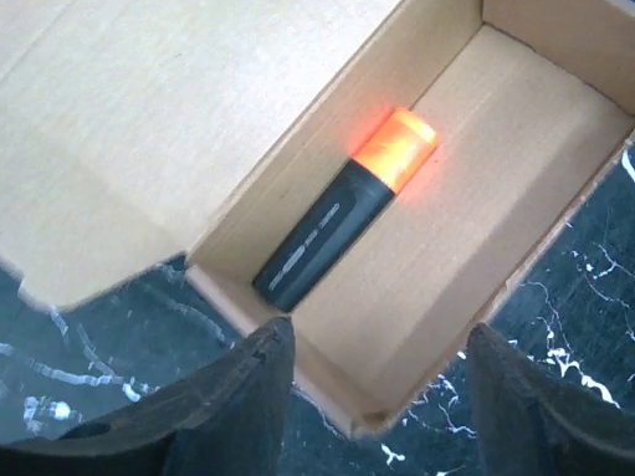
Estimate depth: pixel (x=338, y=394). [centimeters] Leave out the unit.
19.8
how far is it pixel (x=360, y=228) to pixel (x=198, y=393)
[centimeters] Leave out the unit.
15.4
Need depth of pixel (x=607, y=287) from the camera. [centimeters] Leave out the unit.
29.4
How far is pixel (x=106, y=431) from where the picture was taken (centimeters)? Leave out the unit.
7.5
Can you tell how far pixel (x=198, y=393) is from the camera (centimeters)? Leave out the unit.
9.4
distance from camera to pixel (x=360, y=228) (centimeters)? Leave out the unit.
23.9
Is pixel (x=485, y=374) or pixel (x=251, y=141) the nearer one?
pixel (x=485, y=374)
